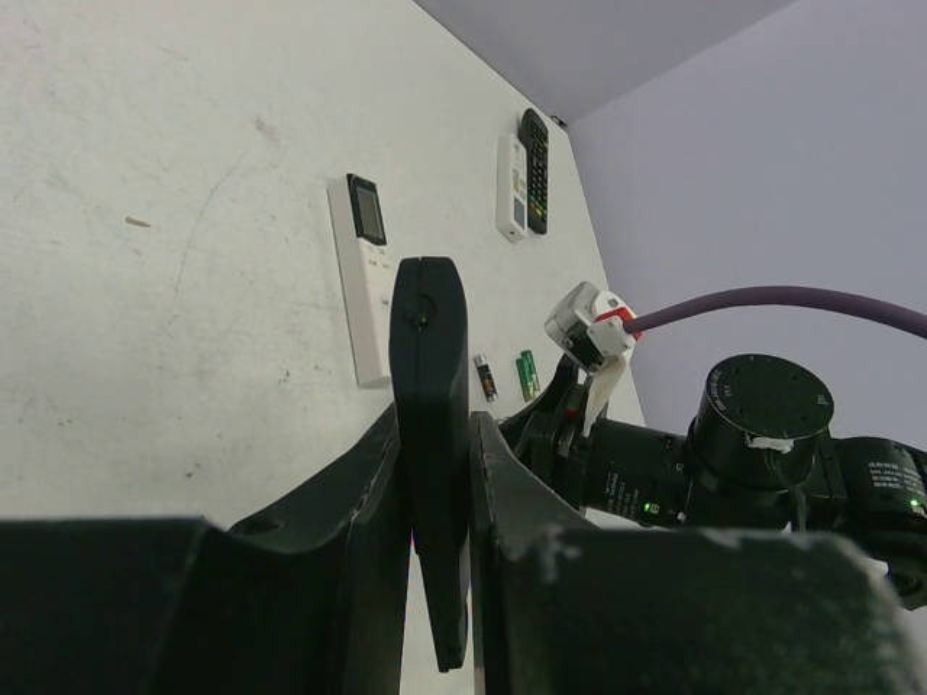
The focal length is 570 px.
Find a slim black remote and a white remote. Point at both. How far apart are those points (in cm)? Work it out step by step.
Slim black remote: pixel (429, 333), depth ≈ 9.9 cm
White remote: pixel (361, 275), depth ≈ 39.0 cm
Offset in the image plane ≈ 8.0 cm
Depth offset = 39.0 − 9.9 = 29.1 cm
Straight-line distance = √(offset in the image plane² + depth offset²) = √(8.0² + 29.1²) = 30.2 cm
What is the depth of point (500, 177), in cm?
65.8
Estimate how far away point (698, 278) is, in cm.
83.5
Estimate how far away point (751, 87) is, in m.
0.813
